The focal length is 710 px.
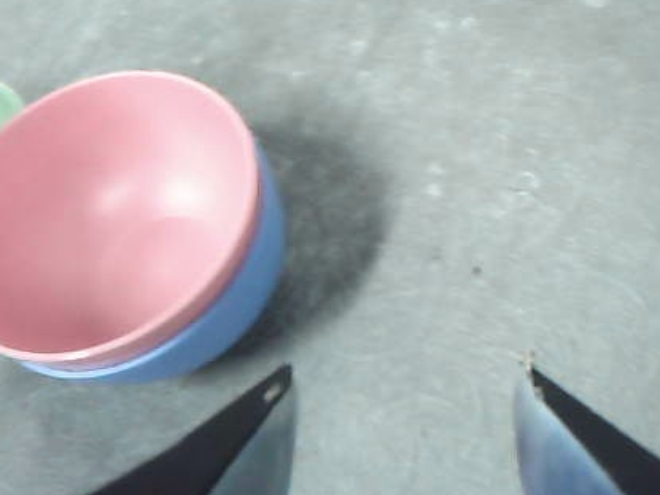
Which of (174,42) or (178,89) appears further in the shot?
(174,42)

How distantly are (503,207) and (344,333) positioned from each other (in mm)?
104

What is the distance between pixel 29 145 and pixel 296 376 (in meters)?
0.17

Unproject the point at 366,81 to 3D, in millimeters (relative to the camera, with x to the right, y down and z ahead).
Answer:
(22, -101, 435)

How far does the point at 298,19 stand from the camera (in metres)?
0.48

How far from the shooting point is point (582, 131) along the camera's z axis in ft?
1.21

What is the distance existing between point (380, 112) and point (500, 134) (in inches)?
2.94

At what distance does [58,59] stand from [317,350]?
31.7 cm

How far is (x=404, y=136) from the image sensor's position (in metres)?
0.41

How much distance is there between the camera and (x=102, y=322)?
1.247 ft

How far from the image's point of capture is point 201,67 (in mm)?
488

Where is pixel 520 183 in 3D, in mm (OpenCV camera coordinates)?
(100, -33, 366)

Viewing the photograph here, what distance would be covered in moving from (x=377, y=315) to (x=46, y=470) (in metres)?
0.19

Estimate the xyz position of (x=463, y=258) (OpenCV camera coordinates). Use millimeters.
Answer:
(68, 6, 359)

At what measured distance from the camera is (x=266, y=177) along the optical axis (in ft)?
1.10

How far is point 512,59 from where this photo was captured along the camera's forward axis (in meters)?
0.41

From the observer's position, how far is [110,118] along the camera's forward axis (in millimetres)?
373

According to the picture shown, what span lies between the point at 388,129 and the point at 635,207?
14.5 cm

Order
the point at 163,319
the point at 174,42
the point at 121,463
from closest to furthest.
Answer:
the point at 163,319
the point at 121,463
the point at 174,42

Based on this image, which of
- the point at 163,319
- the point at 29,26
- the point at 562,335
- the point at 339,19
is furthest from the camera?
the point at 29,26

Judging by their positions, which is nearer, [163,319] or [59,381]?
[163,319]

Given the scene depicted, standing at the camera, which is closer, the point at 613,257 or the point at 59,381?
the point at 613,257

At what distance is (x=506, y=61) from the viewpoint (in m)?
0.41
